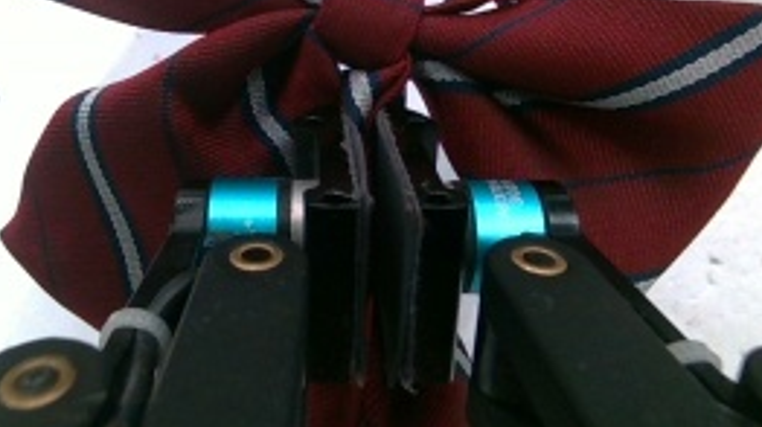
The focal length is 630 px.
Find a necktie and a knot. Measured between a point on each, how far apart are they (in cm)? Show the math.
Necktie: pixel (609, 94), depth ~ 8.2 cm
Knot: pixel (370, 15), depth ~ 8.5 cm
Difference across the image ~ 3.3 cm
Depth difference = 8.5 - 8.2 = 0.3 cm
Straight-line distance = sqrt(difference across the image**2 + depth difference**2) = sqrt(3.3**2 + 0.3**2) = 3.3 cm
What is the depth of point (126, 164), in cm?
9.3
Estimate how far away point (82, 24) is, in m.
0.23
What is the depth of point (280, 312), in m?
0.06
